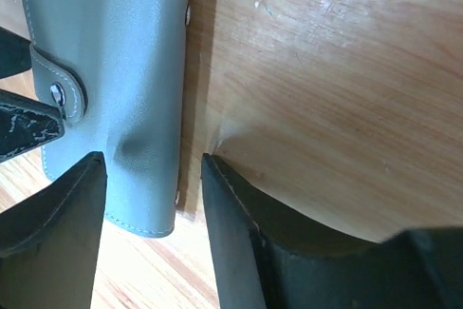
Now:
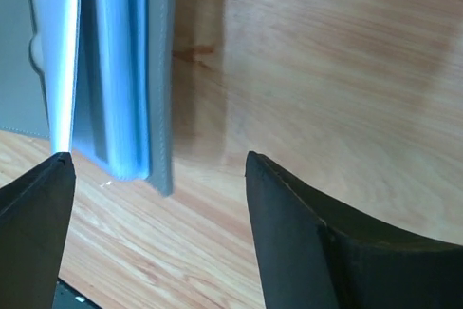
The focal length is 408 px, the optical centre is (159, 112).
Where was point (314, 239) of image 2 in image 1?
on the gripper
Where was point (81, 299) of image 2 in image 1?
out of view
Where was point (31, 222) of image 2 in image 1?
on the gripper
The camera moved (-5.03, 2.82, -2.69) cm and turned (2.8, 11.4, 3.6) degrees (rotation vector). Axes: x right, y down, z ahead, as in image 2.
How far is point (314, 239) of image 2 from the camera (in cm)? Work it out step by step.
Match in image 1: it moves with the camera, so can't triangulate
Estimated depth ≈ 8.1 cm
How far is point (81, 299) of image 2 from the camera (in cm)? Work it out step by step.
Match in image 1: out of view, so can't triangulate
Estimated depth ≈ 29.7 cm
